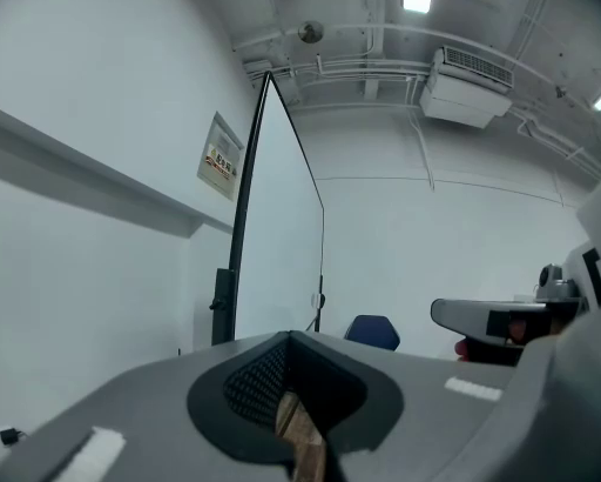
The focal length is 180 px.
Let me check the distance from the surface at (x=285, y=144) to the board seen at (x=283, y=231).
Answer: Roughly 11.8 inches.
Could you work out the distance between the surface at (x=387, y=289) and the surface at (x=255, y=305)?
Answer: Roughly 59.4 inches.
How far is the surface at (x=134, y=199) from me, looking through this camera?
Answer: Roughly 25.7 inches.
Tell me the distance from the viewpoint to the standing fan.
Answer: Can't see any standing fan.
